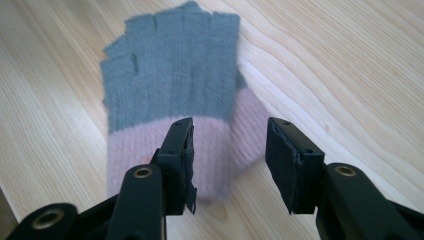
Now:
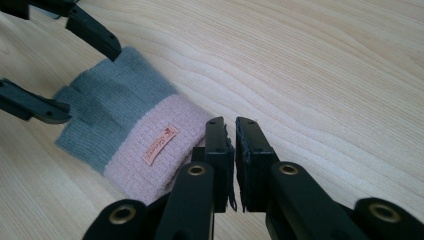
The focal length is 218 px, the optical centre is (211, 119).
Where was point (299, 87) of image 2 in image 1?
[384, 100]
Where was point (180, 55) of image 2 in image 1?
[250, 25]
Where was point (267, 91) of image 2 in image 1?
[345, 95]
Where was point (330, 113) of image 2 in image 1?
[414, 139]
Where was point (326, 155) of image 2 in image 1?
[399, 186]
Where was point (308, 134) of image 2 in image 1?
[383, 157]
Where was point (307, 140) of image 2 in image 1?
[380, 163]
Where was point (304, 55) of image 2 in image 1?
[398, 62]
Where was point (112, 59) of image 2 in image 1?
moved
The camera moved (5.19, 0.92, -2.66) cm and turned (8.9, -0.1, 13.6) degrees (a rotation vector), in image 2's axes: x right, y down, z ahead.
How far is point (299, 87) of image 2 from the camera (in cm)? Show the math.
Same point in image 1: (384, 100)
Lens distortion: small
With the camera's turn undone = (384, 100) rotated by (-8.9, 0.1, -13.6) degrees = (377, 94)
Shift in x = 377 − 299 = 78 px
Pixels from centre = 377 − 211 = 166 px
Depth = (focal length × move right − pixels from centre × move ahead) / shift = (218 × 5.19 − 166 × (-2.66)) / 78 = (1131.42 − (-441.56)) / 78 = 1572.98 / 78 = 20.2 cm
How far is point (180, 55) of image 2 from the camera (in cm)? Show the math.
Same point in image 1: (250, 25)
Lens distortion: small
With the camera's turn undone = (250, 25) rotated by (-8.9, 0.1, -13.6) degrees = (230, 57)
Shift in x = 230 − 180 = 50 px
Pixels from centre = 230 − 211 = 19 px
Depth = (focal length × move right − pixels from centre × move ahead) / shift = (218 × 5.19 − 19 × (-2.66)) / 50 = (1131.42 − (-50.54)) / 50 = 1181.96 / 50 = 23.6 cm
